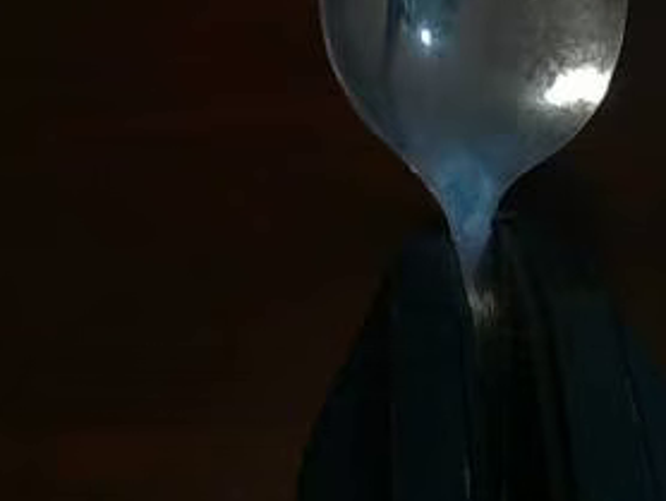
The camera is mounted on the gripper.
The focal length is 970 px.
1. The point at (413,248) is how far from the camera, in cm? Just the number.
9
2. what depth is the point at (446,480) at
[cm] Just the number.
7
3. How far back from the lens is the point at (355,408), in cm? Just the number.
8
